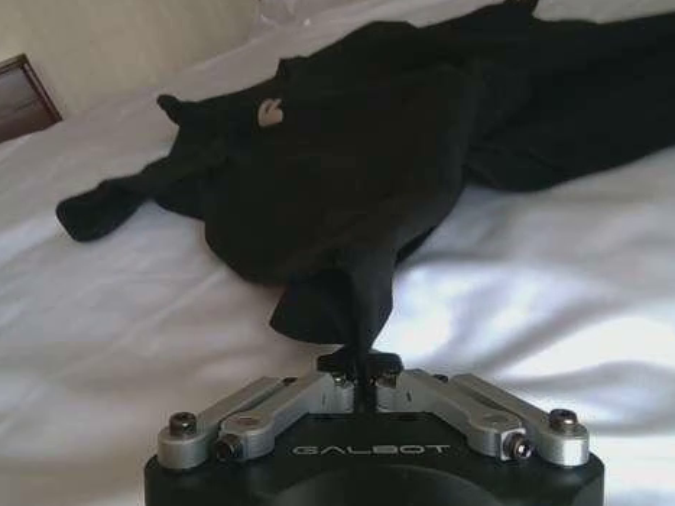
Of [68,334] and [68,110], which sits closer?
[68,334]

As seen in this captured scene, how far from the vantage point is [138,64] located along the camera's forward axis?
3.464 m

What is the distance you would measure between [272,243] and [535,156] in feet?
0.494

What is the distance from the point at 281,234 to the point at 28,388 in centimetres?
15.5

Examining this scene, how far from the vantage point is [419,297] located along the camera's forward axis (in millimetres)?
249

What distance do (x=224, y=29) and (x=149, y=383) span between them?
12.592 ft

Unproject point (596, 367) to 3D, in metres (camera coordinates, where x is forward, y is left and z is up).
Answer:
(0.202, -0.091, -0.040)

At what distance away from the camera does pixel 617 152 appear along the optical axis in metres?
0.287

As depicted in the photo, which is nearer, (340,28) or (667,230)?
(667,230)

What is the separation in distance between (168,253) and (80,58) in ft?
11.264

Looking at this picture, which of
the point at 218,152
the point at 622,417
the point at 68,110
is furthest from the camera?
the point at 68,110

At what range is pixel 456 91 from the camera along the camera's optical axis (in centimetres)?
33.3

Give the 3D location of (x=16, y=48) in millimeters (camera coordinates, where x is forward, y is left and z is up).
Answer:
(3090, 1796, 1145)

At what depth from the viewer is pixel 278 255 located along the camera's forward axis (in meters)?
0.308

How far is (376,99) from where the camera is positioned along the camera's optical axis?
1.468 ft

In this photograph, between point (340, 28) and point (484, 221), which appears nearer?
point (484, 221)

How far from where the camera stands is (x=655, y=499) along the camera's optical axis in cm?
16.6

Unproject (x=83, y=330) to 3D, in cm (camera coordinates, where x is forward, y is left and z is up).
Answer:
(32.5, 14.6, -4.5)

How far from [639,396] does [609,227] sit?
0.286ft

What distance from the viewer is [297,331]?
0.244 meters

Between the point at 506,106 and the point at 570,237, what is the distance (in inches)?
5.76

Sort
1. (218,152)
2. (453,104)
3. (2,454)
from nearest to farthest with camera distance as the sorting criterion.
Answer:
(2,454), (453,104), (218,152)

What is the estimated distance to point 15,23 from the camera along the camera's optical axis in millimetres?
3062
